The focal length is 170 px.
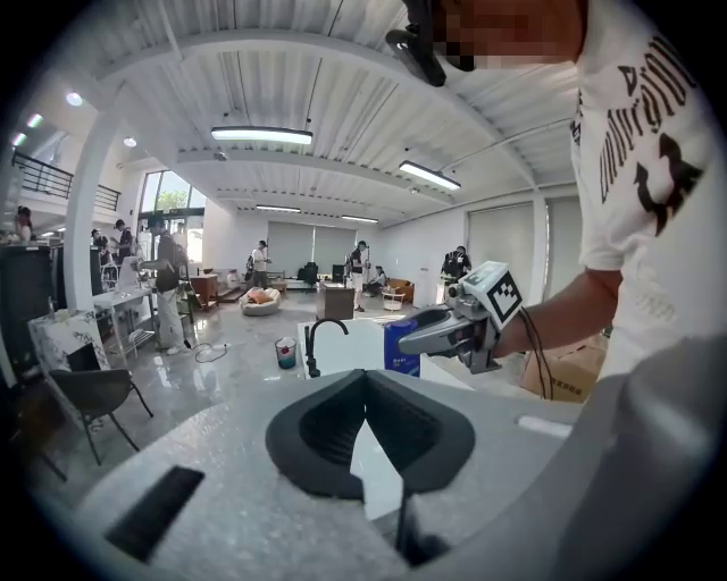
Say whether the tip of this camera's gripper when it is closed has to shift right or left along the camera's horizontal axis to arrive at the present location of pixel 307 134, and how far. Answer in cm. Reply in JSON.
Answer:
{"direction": "left", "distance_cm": 63.3}

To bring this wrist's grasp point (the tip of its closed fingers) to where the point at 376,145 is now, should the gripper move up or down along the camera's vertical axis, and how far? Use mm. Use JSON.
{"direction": "up", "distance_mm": 2139}

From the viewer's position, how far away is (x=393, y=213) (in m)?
5.014

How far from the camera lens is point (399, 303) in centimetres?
442.4

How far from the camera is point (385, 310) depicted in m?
4.281

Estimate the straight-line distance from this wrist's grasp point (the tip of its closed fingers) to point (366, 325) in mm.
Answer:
1575

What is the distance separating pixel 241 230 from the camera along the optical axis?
464.0 centimetres

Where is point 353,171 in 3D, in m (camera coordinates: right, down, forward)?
(-0.164, -2.041, 2.690)

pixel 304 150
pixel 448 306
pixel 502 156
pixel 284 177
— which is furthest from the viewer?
pixel 284 177

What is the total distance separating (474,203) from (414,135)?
8.159ft

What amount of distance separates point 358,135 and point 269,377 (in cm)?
311.4

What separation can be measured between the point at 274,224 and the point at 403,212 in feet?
13.210

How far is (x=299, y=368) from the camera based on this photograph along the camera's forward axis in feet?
5.593

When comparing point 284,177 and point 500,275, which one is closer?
point 500,275

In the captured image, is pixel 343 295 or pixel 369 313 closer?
pixel 343 295

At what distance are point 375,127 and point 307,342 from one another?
2.527m

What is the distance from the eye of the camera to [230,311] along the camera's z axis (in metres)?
3.182

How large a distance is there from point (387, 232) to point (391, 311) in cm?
330.5

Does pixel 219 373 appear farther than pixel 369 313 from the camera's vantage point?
No

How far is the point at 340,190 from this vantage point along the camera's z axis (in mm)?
3774

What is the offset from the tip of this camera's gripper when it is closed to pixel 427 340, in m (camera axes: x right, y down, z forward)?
(0.079, 0.019, 0.108)

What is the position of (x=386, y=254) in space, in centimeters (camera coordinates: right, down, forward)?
(86.0, -119.8, 616.1)

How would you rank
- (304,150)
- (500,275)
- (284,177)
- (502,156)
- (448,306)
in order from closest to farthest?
(500,275) → (448,306) → (502,156) → (304,150) → (284,177)

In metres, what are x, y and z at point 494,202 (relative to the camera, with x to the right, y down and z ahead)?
(2.794, -1.811, 2.906)

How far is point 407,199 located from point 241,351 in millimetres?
4654

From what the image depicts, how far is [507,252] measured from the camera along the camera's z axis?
285.1 centimetres

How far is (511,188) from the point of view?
2396 millimetres
